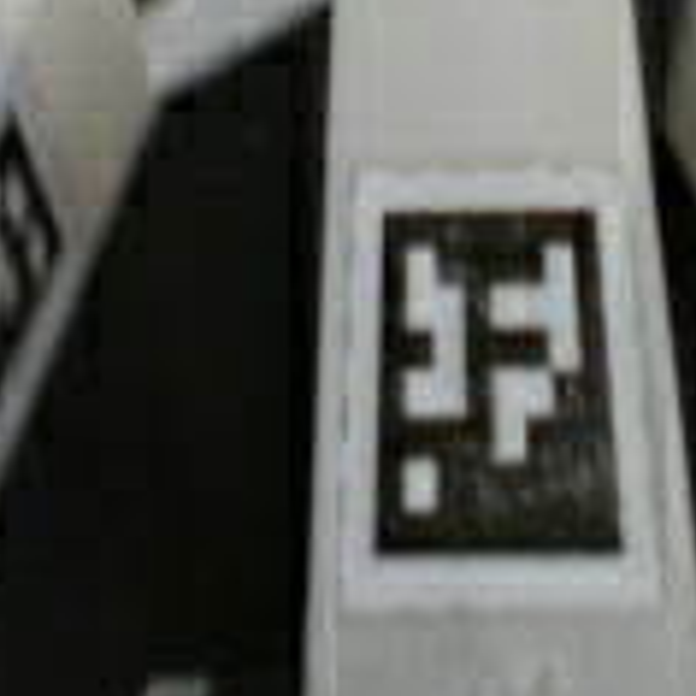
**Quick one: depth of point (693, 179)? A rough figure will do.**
roughly 136 millimetres

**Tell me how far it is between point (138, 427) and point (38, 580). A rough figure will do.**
roughly 17 millimetres

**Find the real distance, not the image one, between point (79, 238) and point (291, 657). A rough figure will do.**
roughly 47 millimetres

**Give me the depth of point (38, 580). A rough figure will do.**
roughly 132 millimetres

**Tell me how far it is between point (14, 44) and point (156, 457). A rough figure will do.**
roughly 37 millimetres

